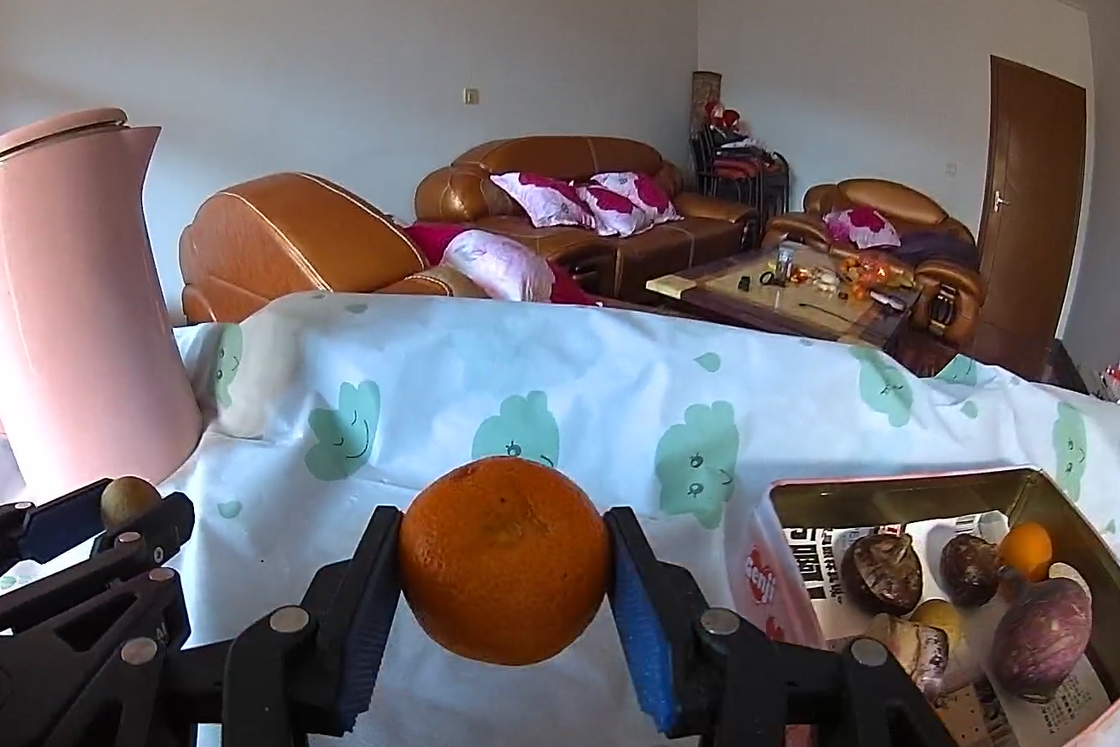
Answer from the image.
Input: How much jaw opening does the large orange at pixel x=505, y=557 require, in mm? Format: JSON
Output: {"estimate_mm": 42}
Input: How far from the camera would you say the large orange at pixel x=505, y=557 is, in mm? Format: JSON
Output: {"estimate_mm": 92}
